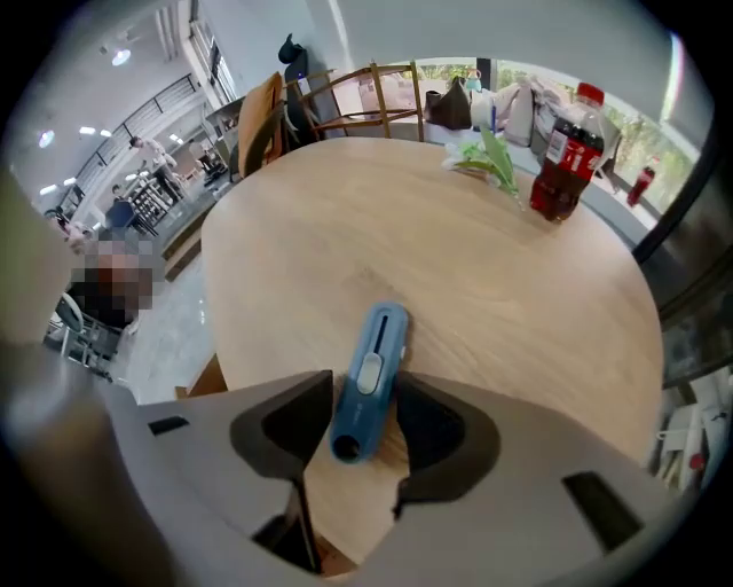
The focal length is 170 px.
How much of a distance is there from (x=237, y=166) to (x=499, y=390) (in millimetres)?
1341

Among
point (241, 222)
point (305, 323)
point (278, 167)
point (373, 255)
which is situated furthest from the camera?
point (278, 167)

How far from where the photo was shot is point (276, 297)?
0.541ft

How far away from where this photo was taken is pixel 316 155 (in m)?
0.40

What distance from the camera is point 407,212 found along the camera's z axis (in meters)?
0.19

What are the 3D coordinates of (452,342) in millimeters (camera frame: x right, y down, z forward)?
(61, 38, 114)

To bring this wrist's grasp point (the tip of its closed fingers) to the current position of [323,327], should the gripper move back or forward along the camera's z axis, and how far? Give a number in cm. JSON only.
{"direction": "forward", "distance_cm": 3.2}

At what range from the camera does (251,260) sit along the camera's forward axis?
0.21 meters

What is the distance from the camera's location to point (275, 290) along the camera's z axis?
0.557 feet

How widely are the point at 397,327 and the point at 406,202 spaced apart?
0.540ft

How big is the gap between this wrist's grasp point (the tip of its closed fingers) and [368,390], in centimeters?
1.5

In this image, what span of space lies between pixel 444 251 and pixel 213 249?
37.8 centimetres

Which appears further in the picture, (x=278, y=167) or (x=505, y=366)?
(x=278, y=167)

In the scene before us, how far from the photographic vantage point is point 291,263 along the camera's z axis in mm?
186

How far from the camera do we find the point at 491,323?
11.3cm

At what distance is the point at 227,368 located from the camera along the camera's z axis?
0.13 m

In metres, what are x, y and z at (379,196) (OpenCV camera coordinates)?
(0.016, -0.127, 0.221)

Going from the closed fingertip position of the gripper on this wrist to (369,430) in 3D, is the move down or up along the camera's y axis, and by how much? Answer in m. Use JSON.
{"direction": "down", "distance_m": 0.029}

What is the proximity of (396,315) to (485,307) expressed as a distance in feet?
0.23

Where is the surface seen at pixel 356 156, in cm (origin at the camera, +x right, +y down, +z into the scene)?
(-2.4, -29.5, 33.0)

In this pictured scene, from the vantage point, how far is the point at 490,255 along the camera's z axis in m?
0.14

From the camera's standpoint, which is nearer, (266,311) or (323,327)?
(323,327)

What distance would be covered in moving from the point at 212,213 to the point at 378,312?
0.57 m

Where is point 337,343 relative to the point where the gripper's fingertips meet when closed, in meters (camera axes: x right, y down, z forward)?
(-0.017, -0.011, 0.023)

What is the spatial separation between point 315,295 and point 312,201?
17.9cm

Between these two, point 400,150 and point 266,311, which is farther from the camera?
point 400,150

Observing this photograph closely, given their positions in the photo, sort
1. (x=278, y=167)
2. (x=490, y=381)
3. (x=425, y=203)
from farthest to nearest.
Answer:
1. (x=278, y=167)
2. (x=425, y=203)
3. (x=490, y=381)
